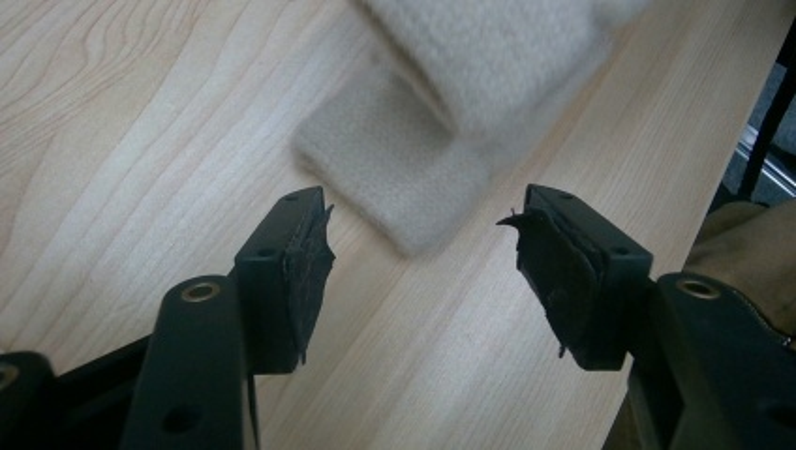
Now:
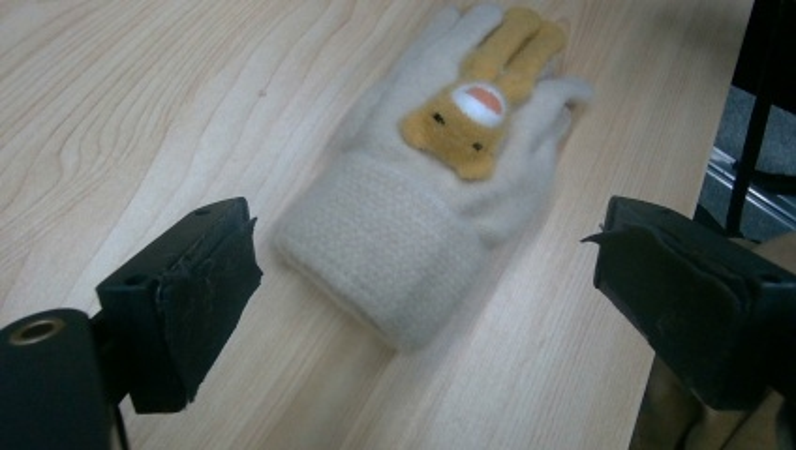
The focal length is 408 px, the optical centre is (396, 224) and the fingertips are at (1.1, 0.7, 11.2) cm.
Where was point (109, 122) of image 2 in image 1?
[135, 14]
